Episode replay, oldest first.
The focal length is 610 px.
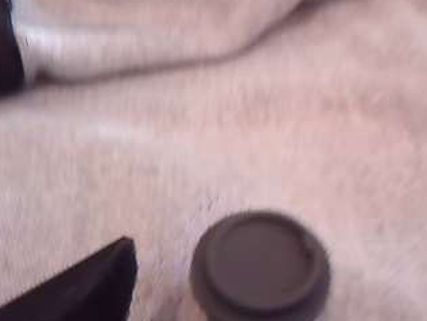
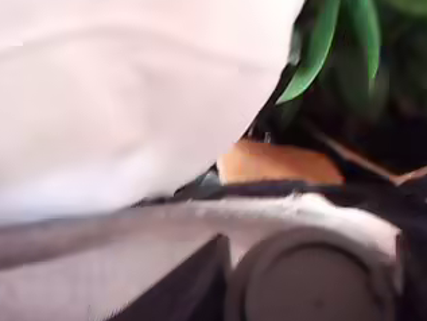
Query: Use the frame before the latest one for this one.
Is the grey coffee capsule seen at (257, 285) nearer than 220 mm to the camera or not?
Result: Yes
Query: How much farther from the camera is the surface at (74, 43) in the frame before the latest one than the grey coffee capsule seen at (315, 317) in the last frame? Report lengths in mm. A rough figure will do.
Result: 150
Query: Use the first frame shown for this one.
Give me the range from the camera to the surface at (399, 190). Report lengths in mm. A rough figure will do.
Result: 222
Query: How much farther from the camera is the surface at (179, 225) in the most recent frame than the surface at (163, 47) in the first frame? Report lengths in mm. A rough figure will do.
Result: 81
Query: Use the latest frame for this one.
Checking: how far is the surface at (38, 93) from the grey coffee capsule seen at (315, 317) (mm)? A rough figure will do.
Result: 185
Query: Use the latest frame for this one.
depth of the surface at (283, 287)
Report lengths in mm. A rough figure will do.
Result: 114
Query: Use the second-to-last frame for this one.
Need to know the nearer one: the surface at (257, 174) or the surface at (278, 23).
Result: surface at (257, 174)
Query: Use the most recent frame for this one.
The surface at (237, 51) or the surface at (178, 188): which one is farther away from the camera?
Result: surface at (178, 188)
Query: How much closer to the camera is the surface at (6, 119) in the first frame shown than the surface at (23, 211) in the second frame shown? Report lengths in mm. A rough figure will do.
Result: 55
